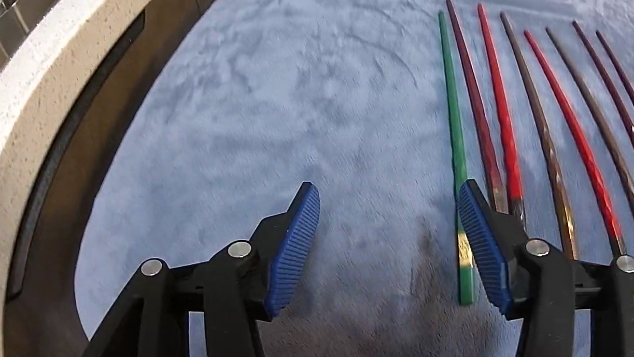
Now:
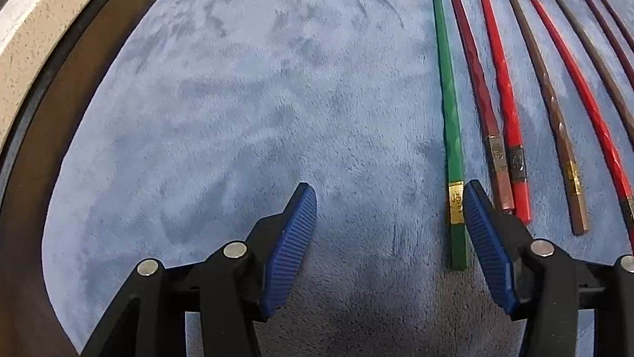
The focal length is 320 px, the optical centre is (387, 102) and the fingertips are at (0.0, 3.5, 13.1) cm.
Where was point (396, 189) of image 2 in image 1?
[413, 238]
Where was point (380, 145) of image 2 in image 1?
[398, 199]
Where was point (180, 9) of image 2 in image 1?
[204, 60]
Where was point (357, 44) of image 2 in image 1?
[376, 104]
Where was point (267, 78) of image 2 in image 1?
[295, 137]
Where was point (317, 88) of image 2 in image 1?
[341, 148]
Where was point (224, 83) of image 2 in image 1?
[254, 140]
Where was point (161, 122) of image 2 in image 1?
[195, 174]
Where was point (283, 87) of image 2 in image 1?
[311, 147]
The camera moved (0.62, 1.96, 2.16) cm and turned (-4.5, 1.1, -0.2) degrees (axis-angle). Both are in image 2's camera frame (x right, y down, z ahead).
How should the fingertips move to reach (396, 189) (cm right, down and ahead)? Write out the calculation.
Match in image 1: (413, 238)
Lens distortion: too large to triangulate
Estimated depth ≈ 14.0 cm
Right of the camera = (x - centre x) * depth / focal length = (396 - 387) * 14.0 / 320 = 0.4 cm
Down from the camera = (y - centre y) * depth / focal length = (189 - 102) * 14.0 / 320 = 3.8 cm
From the fingertips = (right, down, depth) - fingertips = (0.4, 3.8, 14.0) - (0.0, 3.5, 13.1) = (0.4, 0.3, 0.9) cm
Between the fingers? maybe
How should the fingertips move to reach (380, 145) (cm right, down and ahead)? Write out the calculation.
Match in image 1: (398, 199)
Lens distortion: too large to triangulate
Estimated depth ≈ 15.2 cm
Right of the camera = (x - centre x) * depth / focal length = (380 - 387) * 15.2 / 320 = -0.3 cm
Down from the camera = (y - centre y) * depth / focal length = (145 - 102) * 15.2 / 320 = 2.0 cm
From the fingertips = (right, down, depth) - fingertips = (-0.3, 2.0, 15.2) - (0.0, 3.5, 13.1) = (-0.3, -1.5, 2.1) cm
Between the fingers? no
